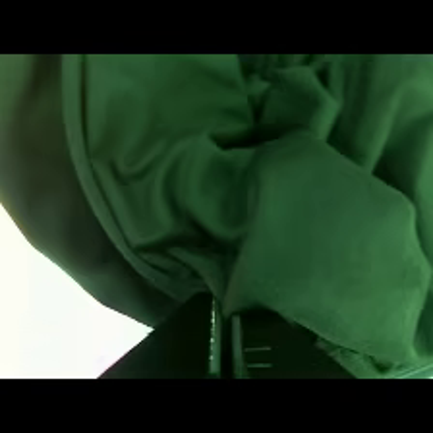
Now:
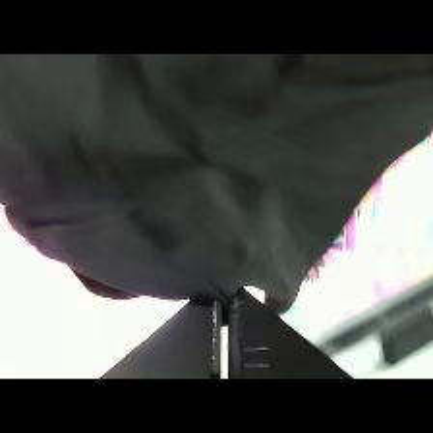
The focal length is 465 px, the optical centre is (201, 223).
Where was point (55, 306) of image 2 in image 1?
out of view
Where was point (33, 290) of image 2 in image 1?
out of view
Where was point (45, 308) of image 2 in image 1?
out of view
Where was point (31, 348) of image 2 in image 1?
out of view
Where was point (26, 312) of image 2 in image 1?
out of view
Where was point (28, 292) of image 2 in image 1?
out of view
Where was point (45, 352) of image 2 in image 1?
out of view
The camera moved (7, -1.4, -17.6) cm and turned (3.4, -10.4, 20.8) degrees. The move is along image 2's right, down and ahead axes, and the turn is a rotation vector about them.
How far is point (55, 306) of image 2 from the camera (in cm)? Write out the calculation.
Match in image 1: out of view, so can't triangulate
Depth by eye ≈ 37.8 cm
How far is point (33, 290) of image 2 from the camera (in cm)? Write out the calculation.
Match in image 1: out of view, so can't triangulate
Depth by eye ≈ 36.8 cm
